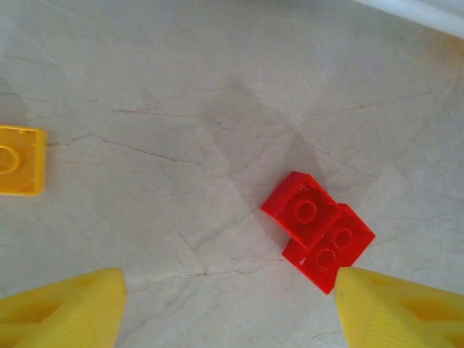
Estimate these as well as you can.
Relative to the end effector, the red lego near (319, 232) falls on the right.
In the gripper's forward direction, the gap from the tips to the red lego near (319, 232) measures 65 mm.
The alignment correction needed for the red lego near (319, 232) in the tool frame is 52 mm to the right and 29 mm down.
